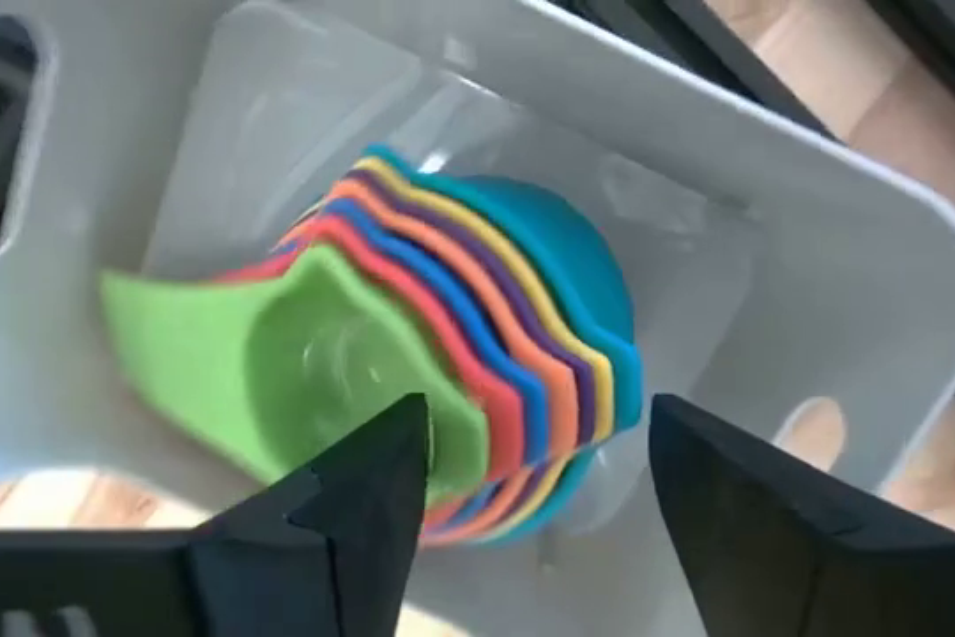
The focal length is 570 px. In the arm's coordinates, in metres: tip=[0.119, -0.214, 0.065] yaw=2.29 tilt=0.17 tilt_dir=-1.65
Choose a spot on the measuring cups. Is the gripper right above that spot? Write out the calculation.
Measuring cups: pixel (444, 337)
Spot straight below the gripper: (552, 326)
Offset right in the picture ~ -0.020 m
Offset up in the picture ~ 0.015 m
Picture right, in the arm's axes = (cos(yaw), sin(yaw)) = (cos(2.29), sin(2.29)) = (-0.659, 0.752)
Picture up, in the arm's axes = (-sin(yaw), cos(yaw)) = (-0.752, -0.659)
Move = offset right * picture right + offset up * picture up = -0.020 * (-0.659, 0.752) + 0.015 * (-0.752, -0.659) = (0.002, -0.025) m
Target = tip + move = (0.119, -0.214) + (0.002, -0.025) = (0.121, -0.239) m
Distance to move = sqrt(0.002**2 + (-0.025)**2) = 0.025 m
Lined up (within 0.02 m)? 0.025 >= 0.02, so no
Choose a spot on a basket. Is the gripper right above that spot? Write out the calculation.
Basket: pixel (764, 230)
Spot straight below the gripper: (552, 326)
Offset right in the picture ~ 0.063 m
Offset up in the picture ~ 0.031 m
Picture right, in the arm's axes = (cos(yaw), sin(yaw)) = (cos(2.29), sin(2.29)) = (-0.659, 0.752)
Picture up, in the arm's axes = (-sin(yaw), cos(yaw)) = (-0.752, -0.659)
Move = offset right * picture right + offset up * picture up = 0.063 * (-0.659, 0.752) + 0.031 * (-0.752, -0.659) = (-0.065, 0.027) m
Target = tip + move = (0.119, -0.214) + (-0.065, 0.027) = (0.054, -0.187) m
Distance to move = sqrt((-0.065)**2 + 0.027**2) = 0.070 m
Lined up (within 0.02 m)? 0.070 >= 0.02, so no
